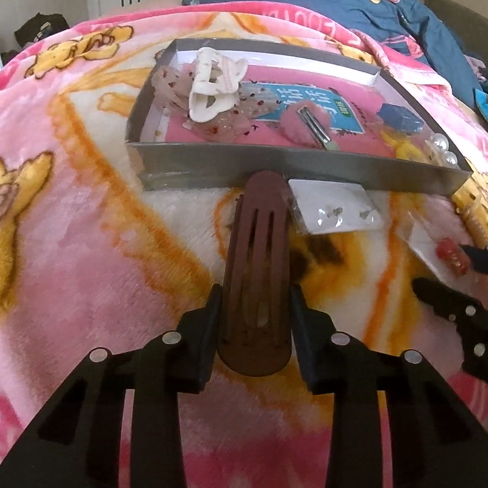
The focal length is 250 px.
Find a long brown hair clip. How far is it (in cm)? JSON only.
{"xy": [258, 271], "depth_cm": 11.6}
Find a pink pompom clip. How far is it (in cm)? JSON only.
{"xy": [307, 125], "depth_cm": 16.9}
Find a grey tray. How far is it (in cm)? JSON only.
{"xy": [295, 173], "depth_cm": 15.1}
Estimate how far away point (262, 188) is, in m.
0.135
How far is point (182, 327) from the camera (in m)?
0.086
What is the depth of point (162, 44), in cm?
29.3
